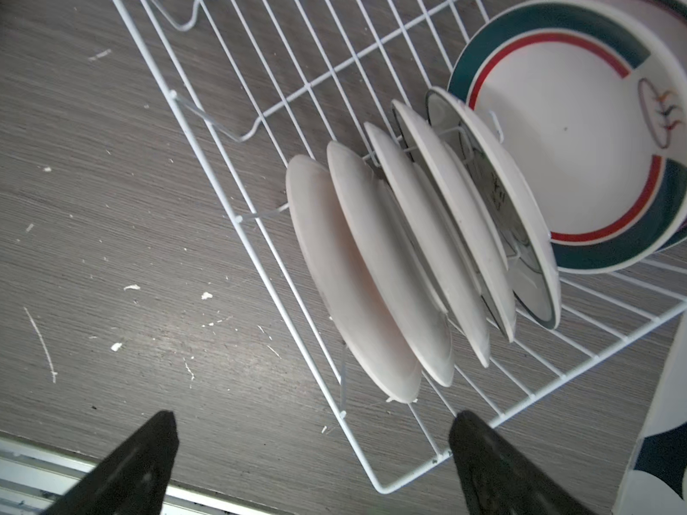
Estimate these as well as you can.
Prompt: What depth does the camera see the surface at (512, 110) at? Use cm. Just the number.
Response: 22.0

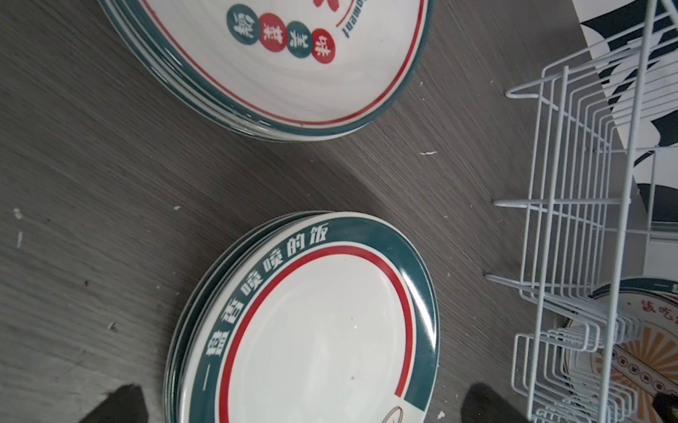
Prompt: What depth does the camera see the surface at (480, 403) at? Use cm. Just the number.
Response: 9.2

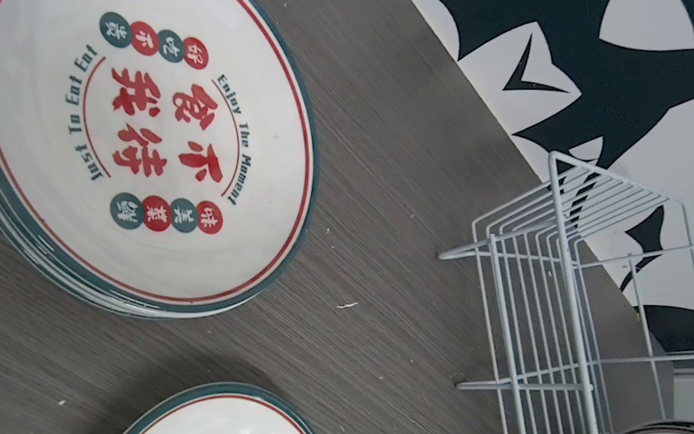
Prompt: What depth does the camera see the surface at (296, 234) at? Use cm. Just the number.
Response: 28.5

